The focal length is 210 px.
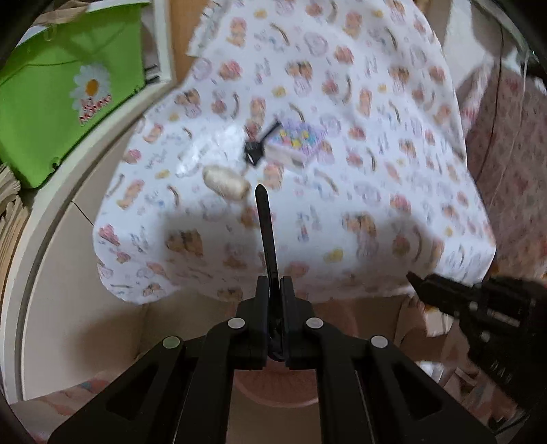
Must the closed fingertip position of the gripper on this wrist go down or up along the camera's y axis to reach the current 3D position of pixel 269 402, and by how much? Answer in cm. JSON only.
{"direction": "down", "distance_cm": 24.4}

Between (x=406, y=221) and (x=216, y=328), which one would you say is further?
(x=406, y=221)

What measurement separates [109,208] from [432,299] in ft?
1.06

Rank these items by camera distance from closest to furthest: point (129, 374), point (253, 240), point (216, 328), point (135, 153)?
point (129, 374) → point (216, 328) → point (253, 240) → point (135, 153)

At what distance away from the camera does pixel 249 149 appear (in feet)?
0.77

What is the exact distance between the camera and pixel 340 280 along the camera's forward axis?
202 millimetres

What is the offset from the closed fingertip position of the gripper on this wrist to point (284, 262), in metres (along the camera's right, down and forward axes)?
(0.011, -0.004, 0.056)

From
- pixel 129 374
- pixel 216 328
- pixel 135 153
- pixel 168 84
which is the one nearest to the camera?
pixel 129 374

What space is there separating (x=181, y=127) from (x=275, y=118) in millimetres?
147

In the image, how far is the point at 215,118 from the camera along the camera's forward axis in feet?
0.91

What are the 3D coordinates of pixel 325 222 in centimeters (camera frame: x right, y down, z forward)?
(5.0, -0.5, 19.3)

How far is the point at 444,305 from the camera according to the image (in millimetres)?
103

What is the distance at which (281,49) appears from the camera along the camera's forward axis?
0.698 feet

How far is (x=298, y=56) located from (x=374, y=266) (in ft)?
0.94

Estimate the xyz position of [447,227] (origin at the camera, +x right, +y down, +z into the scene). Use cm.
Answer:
(22.3, -0.1, 20.0)

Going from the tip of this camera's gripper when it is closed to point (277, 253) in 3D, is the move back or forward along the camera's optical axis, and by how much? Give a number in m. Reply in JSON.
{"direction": "forward", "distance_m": 0.051}

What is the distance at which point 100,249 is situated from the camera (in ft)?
0.62

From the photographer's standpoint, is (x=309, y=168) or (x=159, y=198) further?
(x=309, y=168)

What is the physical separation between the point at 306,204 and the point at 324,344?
15.5 centimetres

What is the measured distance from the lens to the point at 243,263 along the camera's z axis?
0.618ft

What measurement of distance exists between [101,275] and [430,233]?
0.44 meters

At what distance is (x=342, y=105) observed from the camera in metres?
0.26

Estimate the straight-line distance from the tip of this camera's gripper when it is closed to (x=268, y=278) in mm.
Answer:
8

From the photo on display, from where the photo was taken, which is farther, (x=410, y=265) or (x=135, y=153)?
(x=135, y=153)

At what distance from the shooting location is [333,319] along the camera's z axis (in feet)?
1.28

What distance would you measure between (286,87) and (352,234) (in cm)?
22.3

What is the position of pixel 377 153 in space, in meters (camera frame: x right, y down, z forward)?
(0.154, -0.109, 0.268)
